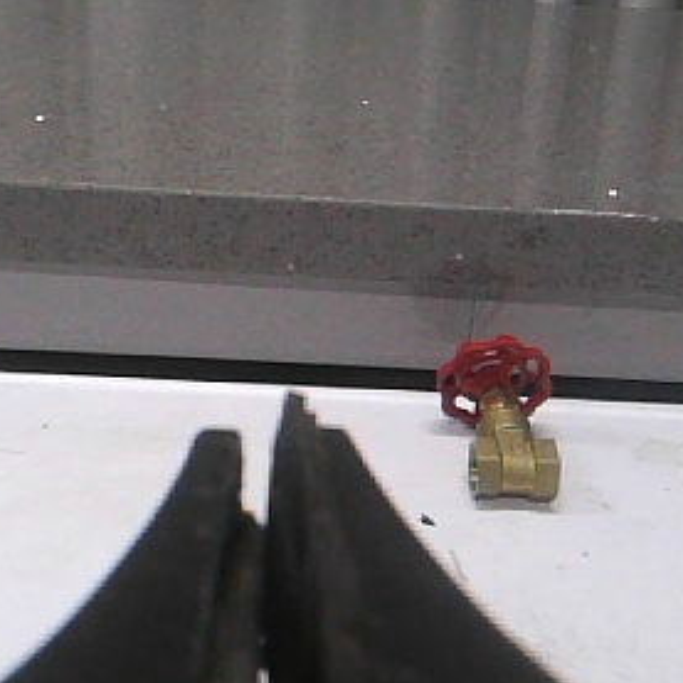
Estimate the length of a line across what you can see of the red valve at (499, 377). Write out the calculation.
Actual span: about 4.9 cm
Opposite edges: (439, 386), (549, 370)
Apparent span = sqrt((549 - 439)^2 + (386 - 370)^2) = 111 px
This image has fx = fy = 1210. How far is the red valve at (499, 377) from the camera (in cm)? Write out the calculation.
Depth = focal length * actual span / apparent span = 1210 * 4.9 / 111 = 53.4 cm
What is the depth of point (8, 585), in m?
0.427
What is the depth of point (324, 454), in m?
0.112
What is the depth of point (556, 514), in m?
0.491
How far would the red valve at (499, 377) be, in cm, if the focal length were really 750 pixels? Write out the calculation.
Depth = focal length * actual span / apparent span = 750 * 4.9 / 111 = 33.1 cm
